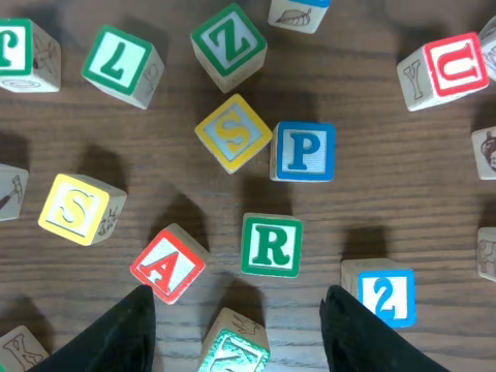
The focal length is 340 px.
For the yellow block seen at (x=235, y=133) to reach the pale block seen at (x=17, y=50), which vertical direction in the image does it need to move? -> Up
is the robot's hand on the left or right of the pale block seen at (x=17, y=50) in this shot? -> Right
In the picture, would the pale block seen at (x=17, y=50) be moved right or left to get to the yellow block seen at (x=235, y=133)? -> Right
